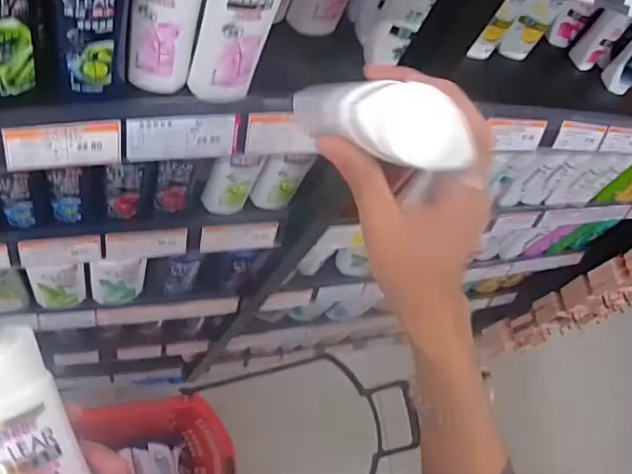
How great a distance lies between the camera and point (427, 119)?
0.780ft

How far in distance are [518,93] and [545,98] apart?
6.1 centimetres

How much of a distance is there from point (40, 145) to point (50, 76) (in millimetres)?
56

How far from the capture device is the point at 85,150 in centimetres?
43.0

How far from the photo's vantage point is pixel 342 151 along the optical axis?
0.287 meters

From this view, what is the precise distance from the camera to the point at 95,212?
1.911 feet

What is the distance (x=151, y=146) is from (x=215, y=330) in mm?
749

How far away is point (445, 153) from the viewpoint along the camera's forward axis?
0.244 metres

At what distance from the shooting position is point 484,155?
27.0 cm

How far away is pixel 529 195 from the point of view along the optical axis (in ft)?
2.875

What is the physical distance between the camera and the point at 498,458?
0.387m

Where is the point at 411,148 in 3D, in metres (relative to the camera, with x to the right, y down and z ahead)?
(0.042, -0.037, 0.239)

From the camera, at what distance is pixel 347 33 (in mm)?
569

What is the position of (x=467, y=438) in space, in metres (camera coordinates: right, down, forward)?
(0.112, 0.135, 0.374)

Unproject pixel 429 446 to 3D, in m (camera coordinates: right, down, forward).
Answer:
(0.091, 0.150, 0.399)
